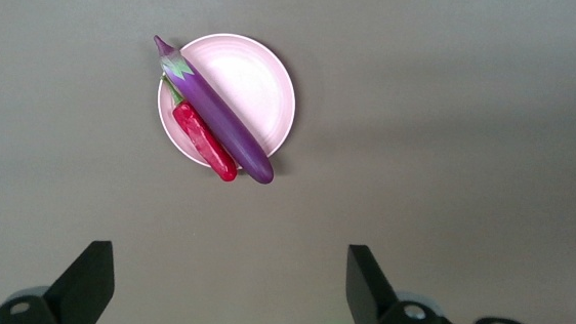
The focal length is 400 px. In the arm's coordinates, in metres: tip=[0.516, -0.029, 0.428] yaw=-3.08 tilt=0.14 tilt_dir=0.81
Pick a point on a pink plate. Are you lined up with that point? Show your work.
Pink plate: at (250, 79)
Spot straight below the gripper: (277, 108)
Error right in the picture ≈ -0.038 m
Error up in the picture ≈ 0.042 m
Picture right, in the arm's axes = (cos(yaw), sin(yaw)) = (cos(-3.08), sin(-3.08)) = (-0.998, -0.062)
Picture up, in the arm's axes = (-sin(yaw), cos(yaw)) = (0.062, -0.998)
Move = error right × picture right + error up × picture up = -0.038 × (-0.998, -0.062) + 0.042 × (0.062, -0.998) = (0.041, -0.040) m
Goal = tip + move = (0.516, -0.029) + (0.041, -0.040) = (0.557, -0.069) m
Distance to move = √(0.041² + (-0.040)²) = 0.057 m
Lined up (within 0.02 m)? 0.057 ≥ 0.02, so no
